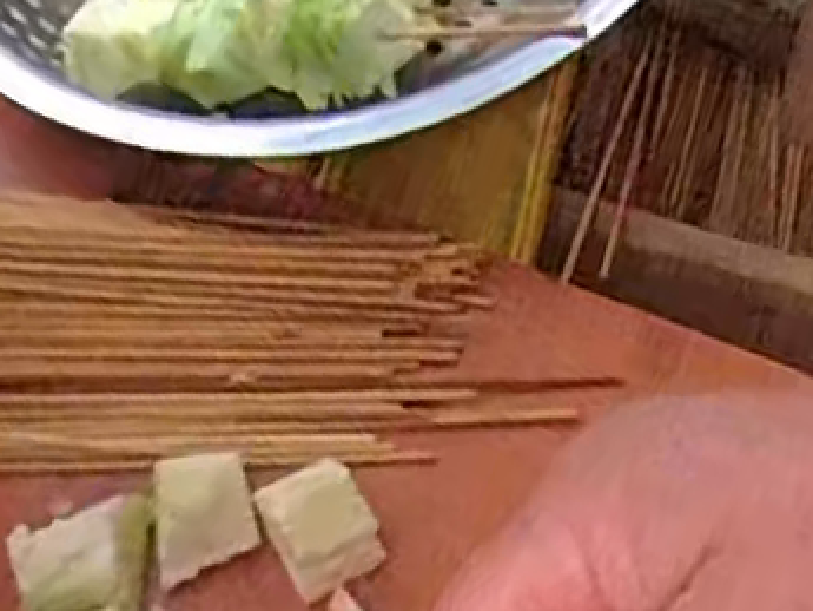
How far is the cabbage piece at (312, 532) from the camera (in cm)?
45.3
